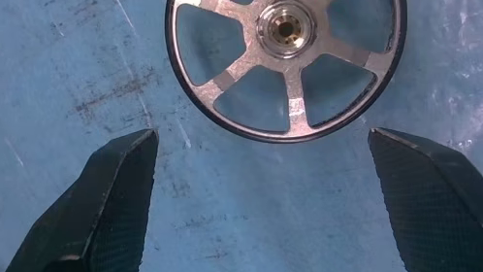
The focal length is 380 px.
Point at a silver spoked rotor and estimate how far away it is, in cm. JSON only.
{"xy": [286, 29], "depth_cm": 13.2}
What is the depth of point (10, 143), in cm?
24.8
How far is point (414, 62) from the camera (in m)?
0.144
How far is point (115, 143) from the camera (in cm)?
8.9
